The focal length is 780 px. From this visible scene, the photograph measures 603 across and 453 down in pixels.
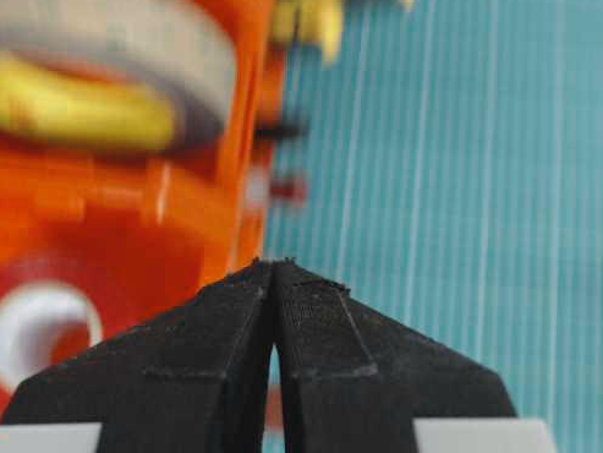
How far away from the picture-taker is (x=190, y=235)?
0.288 metres

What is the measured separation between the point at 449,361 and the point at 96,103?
276 millimetres

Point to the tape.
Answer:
(27,337)

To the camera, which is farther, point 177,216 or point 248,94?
point 248,94

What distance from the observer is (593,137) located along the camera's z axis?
0.580m

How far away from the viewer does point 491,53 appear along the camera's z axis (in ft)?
1.979

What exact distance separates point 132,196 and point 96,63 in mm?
46

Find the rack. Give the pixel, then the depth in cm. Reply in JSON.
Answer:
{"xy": [71, 198], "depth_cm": 26.7}

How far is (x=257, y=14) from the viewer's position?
32.5cm

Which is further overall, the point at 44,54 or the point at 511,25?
the point at 511,25

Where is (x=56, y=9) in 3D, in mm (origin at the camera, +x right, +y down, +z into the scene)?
(-76, -68, 242)

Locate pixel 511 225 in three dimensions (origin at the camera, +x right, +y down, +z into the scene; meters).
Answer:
(0.150, 0.000, 0.559)

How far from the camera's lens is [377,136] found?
58.4cm

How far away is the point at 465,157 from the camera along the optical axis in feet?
1.894

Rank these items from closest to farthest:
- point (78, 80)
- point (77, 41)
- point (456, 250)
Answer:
point (77, 41), point (78, 80), point (456, 250)

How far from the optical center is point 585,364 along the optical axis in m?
0.100

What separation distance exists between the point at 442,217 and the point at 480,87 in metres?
0.109

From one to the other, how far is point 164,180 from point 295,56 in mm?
359

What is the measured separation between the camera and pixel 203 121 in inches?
11.83
